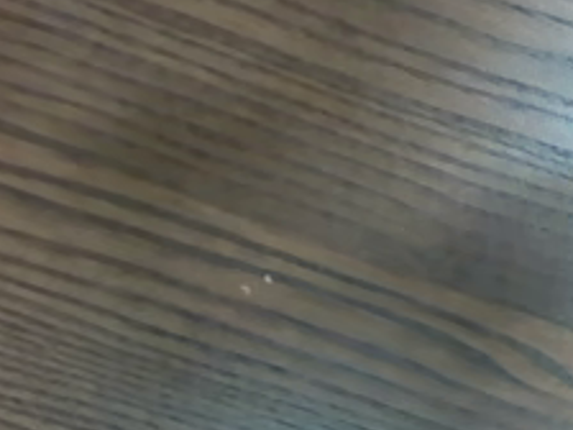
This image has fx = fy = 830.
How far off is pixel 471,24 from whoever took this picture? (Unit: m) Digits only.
0.187
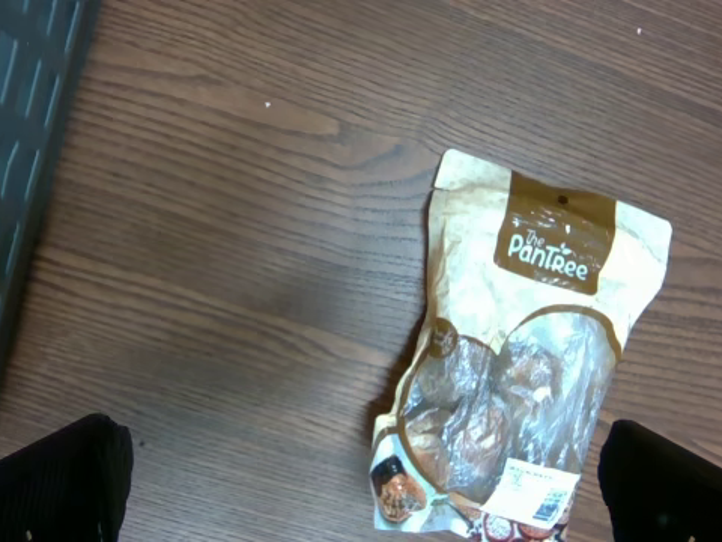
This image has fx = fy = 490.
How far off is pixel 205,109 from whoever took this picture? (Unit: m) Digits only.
0.284
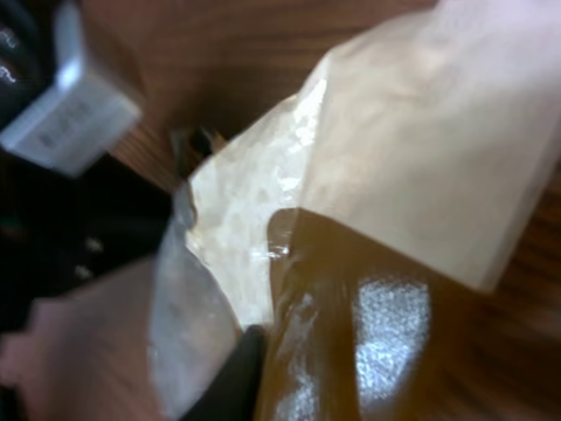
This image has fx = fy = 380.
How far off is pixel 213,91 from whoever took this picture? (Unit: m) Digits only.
0.229
